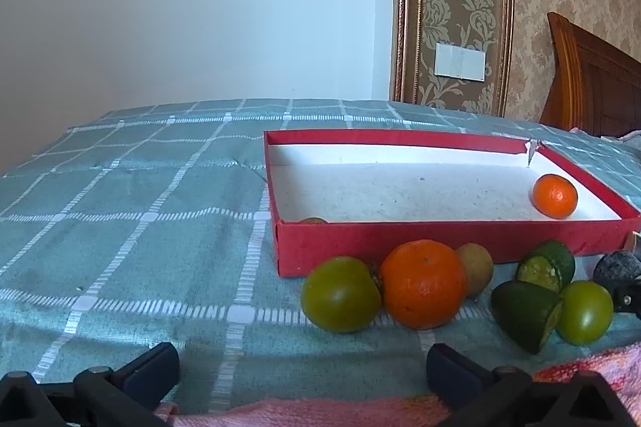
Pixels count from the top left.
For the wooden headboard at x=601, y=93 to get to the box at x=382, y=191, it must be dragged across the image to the left.
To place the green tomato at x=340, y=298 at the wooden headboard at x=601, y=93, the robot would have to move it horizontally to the right in the image.
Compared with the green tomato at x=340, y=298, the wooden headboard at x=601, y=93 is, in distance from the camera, farther.
